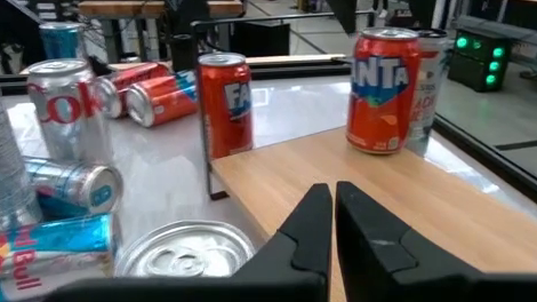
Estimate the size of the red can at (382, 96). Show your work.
True size ≈ 12.3 cm
Opposite edges: (378, 152), (389, 28)
Size in pixels = √((389 − 378)² + (152 − 28)²) = 124 px
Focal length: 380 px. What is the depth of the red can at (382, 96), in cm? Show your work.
Distance from the camera = focal length × true size / size in pixels = 380 × 12.3 / 124 = 37.7 cm
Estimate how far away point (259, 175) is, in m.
0.352
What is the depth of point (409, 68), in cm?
35.3
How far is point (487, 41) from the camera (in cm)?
341.2
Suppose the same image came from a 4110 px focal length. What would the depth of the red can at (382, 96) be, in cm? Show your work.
Distance from the camera = focal length × true size / size in pixels = 4110 × 12.3 / 124 = 407.7 cm
